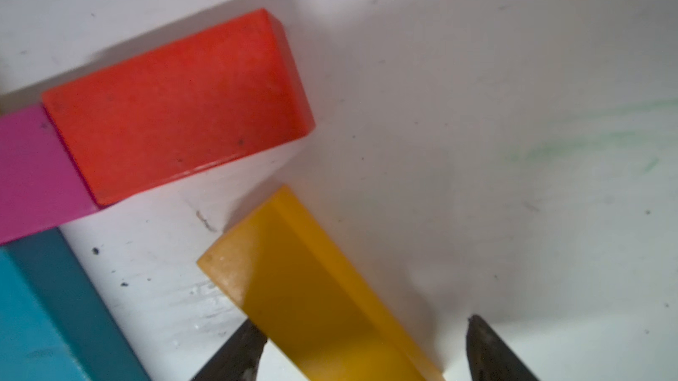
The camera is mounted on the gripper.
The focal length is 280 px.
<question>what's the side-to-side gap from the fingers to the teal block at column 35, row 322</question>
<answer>left: 9.5 cm</answer>
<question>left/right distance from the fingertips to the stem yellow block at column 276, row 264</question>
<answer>left: 2.3 cm</answer>
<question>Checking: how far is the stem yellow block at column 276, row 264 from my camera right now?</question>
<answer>~7.7 cm</answer>
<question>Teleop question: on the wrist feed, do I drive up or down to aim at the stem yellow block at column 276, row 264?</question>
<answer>up</answer>
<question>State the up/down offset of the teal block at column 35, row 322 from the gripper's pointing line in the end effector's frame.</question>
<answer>up: 1.4 cm</answer>
